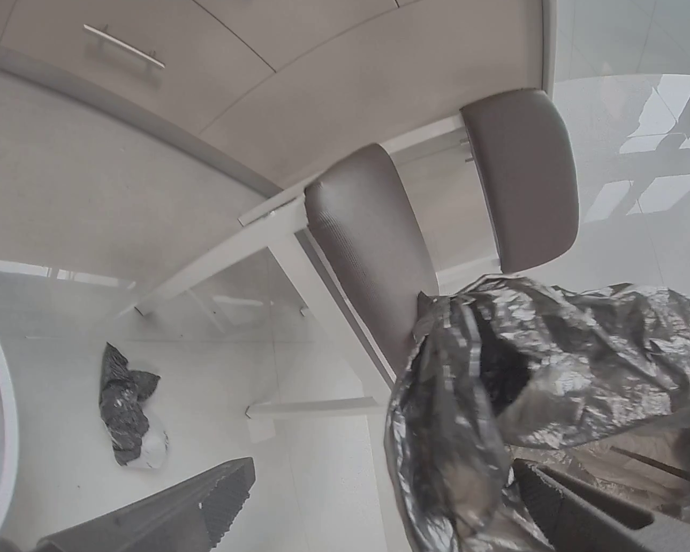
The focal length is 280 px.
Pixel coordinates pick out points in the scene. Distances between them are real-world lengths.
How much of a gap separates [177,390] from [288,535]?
0.487 meters

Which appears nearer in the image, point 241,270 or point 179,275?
point 179,275

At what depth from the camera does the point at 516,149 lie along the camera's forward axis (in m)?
0.460

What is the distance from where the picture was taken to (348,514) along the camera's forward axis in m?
0.736

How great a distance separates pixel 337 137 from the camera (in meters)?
0.605

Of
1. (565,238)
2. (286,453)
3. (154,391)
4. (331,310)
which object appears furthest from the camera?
(286,453)

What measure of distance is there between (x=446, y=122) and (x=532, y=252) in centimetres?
34.0

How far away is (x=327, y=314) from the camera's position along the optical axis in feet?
1.096

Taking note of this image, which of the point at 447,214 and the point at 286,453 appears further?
the point at 447,214

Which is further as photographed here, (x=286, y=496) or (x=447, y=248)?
(x=447, y=248)

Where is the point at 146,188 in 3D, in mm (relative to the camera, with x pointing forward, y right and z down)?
(531, -424, -199)

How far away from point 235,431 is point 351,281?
1.667 ft

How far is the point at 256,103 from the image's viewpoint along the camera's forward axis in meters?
0.492

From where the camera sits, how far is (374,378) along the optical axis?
382 millimetres

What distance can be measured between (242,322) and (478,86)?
736 mm

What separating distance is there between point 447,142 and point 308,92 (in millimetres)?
341

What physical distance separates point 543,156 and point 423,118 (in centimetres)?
25.9

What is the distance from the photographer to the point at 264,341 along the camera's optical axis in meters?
0.715

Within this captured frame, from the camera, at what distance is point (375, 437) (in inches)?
40.45

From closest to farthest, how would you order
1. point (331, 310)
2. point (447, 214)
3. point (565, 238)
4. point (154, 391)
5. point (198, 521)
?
1. point (198, 521)
2. point (331, 310)
3. point (154, 391)
4. point (565, 238)
5. point (447, 214)

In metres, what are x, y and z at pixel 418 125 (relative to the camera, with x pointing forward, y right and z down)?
(0.575, 0.154, -0.339)

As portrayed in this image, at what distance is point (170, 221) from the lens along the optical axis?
570 millimetres

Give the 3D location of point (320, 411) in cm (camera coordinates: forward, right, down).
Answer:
(48.3, -5.1, 25.4)
